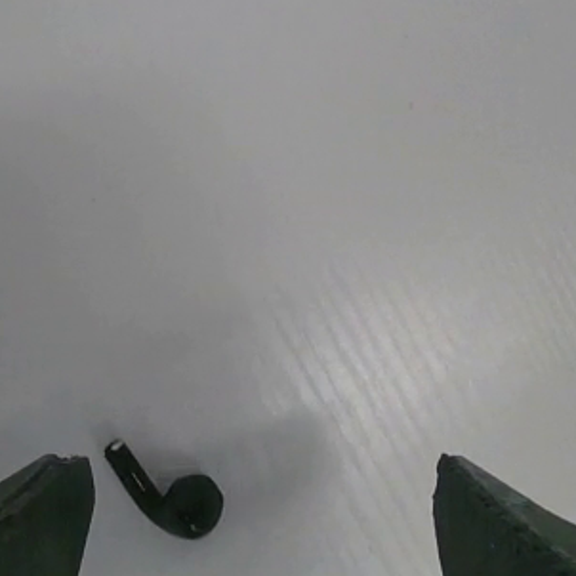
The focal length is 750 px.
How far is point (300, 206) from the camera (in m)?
0.190
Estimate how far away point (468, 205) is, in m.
0.197
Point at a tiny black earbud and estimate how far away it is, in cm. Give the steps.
Pixel: (185, 512)
Opposite edges: (117, 475), (219, 518)
Apparent size = sqrt((219 - 117)**2 + (518 - 475)**2) = 111 px
Physical size ~ 2.7 cm
Depth = focal length * physical size / apparent size = 750 * 2.7 / 111 = 18.2 cm
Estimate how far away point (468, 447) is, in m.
0.200
